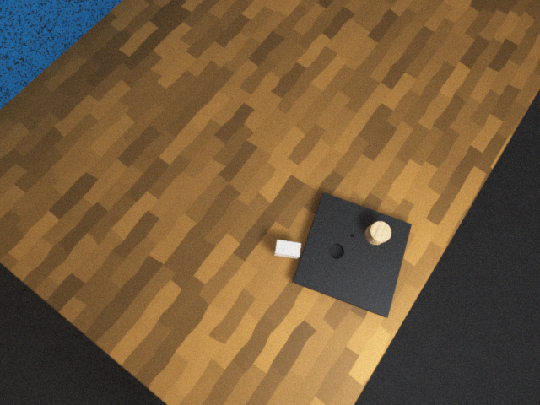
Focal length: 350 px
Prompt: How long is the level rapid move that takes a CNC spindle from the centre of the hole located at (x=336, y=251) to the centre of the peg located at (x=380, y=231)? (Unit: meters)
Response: 0.088 m

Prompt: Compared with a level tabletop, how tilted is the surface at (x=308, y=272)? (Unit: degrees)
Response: 0°

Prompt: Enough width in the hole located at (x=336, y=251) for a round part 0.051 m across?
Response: no

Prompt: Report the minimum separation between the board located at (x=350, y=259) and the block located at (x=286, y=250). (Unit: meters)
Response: 0.006 m

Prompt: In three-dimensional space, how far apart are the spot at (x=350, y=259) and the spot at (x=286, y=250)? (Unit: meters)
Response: 0.133 m

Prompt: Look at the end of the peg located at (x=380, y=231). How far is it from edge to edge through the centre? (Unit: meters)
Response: 0.041 m

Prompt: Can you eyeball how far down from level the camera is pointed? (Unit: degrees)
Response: 74°

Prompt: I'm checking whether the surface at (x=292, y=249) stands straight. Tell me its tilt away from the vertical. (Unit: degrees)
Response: 90°

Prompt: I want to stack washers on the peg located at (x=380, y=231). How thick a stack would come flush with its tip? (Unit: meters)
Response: 0.035 m

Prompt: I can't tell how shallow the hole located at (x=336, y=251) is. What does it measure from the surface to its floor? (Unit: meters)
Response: 0.013 m

